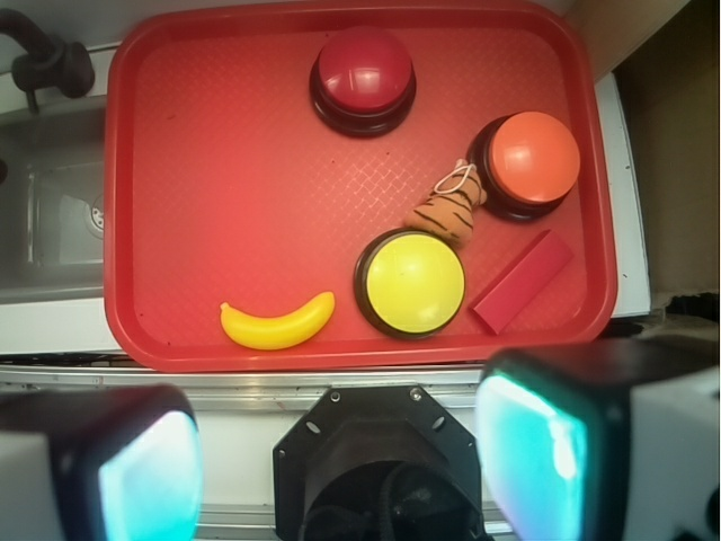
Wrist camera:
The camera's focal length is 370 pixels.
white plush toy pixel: white plush toy not visible
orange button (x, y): (533,159)
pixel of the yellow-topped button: (412,282)
